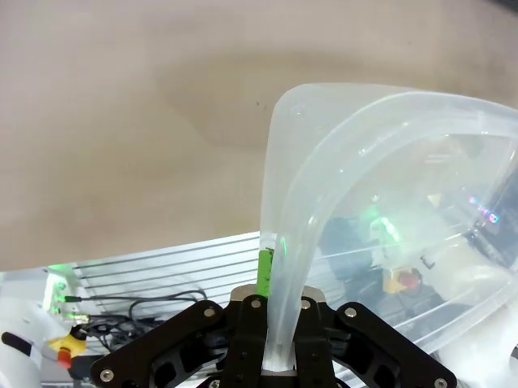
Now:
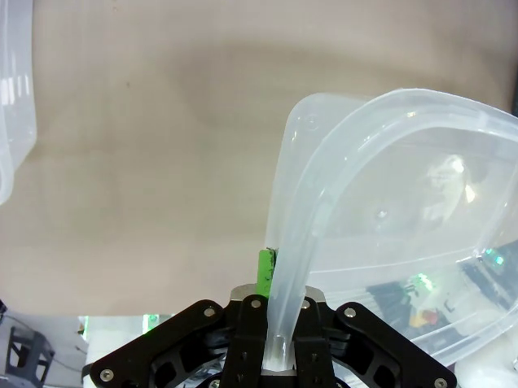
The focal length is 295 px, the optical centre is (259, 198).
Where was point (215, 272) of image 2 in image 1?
[51, 209]
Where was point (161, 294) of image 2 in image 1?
[12, 243]
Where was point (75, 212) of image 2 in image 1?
out of view
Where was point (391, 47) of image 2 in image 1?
out of view
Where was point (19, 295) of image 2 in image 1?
out of view
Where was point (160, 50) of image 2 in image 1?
out of view
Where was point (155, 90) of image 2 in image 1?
out of view
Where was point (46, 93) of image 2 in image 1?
out of view
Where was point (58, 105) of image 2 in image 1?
out of view
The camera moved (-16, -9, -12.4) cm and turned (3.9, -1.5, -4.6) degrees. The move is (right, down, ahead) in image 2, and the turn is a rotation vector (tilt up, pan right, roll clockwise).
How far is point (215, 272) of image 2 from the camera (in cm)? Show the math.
In image 1: (51, 209)
Lens distortion: too large to triangulate
Estimated depth ≈ 39.7 cm
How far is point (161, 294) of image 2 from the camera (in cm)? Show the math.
In image 1: (12, 243)
Lens distortion: too large to triangulate
Estimated depth ≈ 40.0 cm
